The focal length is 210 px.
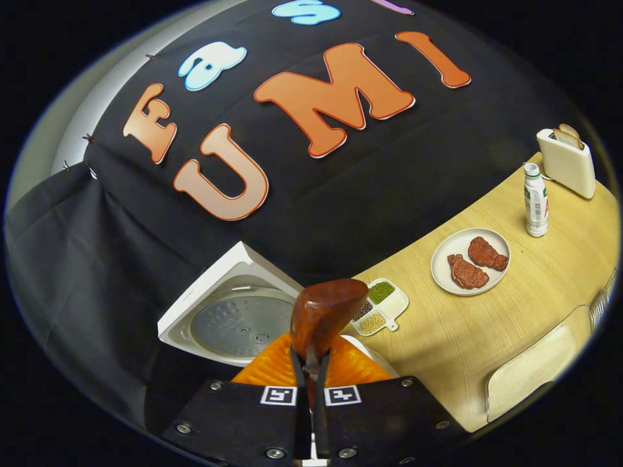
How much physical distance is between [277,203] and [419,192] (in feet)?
1.537

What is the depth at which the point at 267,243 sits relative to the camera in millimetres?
754

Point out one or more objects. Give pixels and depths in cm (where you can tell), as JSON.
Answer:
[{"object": "plate", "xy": [470, 261], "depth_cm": 41.1}, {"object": "small bottle", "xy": [535, 200]}, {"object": "toaster", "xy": [566, 162]}, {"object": "wooden tabletop", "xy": [475, 337]}]

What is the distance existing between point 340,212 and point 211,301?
1.701 ft

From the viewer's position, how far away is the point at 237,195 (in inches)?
25.44

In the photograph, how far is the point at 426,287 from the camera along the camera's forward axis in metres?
0.467

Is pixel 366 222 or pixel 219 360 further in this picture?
pixel 366 222

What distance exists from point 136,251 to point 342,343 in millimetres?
872

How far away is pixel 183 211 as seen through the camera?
706mm

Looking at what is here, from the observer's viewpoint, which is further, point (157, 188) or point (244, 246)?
point (157, 188)

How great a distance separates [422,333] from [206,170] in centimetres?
81.1

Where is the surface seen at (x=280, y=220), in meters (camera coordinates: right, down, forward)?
(-0.104, -0.051, 0.691)

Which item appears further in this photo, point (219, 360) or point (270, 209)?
point (270, 209)

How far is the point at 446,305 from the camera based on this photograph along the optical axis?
0.379 meters

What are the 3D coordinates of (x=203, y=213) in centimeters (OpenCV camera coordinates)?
(-41.2, -8.8, 71.1)

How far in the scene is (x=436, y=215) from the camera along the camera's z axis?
0.636 meters

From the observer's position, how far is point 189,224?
0.732 m

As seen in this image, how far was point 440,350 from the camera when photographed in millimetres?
298
